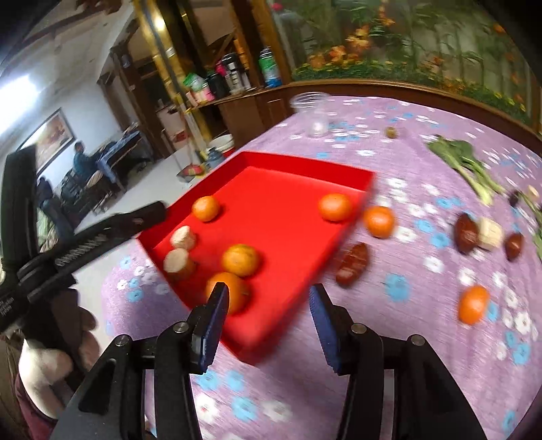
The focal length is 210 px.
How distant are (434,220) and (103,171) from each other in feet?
12.383

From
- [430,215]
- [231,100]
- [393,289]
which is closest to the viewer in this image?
[393,289]

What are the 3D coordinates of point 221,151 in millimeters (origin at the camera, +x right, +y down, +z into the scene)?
(-420, -741, 1745)

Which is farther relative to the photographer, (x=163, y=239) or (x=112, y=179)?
(x=112, y=179)

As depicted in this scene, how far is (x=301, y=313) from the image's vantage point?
0.162 metres

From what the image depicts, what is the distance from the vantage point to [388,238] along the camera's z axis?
0.184 meters

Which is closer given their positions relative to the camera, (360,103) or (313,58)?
(360,103)

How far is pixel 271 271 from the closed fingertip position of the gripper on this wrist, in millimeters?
70

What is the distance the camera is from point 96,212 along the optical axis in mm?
2708

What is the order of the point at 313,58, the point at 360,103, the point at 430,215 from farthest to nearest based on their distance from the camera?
1. the point at 313,58
2. the point at 360,103
3. the point at 430,215

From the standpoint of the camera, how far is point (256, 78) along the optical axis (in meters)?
1.243

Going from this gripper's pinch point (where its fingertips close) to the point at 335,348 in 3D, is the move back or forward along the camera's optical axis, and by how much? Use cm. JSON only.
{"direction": "back", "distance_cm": 6.0}

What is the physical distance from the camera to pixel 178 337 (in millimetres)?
69

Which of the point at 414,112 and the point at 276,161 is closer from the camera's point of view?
the point at 276,161

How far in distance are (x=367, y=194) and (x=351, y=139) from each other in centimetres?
20.6

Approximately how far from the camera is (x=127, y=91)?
7.323 ft

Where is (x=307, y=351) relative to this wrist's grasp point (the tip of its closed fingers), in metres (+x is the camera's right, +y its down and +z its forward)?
(0.029, 0.054, 0.010)

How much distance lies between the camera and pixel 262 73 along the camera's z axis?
3.889 feet

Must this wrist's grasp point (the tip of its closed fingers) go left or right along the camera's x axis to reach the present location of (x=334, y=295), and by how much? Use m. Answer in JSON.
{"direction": "right", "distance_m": 0.056}

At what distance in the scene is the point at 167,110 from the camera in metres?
3.601

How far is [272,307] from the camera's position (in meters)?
0.173

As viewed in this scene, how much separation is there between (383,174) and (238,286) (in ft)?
0.795

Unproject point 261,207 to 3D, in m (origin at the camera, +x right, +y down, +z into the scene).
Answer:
(-0.009, -0.033, 0.270)

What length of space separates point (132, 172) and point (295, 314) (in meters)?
4.216

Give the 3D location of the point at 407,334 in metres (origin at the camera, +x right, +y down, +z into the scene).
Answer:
(0.109, 0.079, 0.121)

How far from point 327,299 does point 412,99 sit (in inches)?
51.14

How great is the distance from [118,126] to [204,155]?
10.733 ft
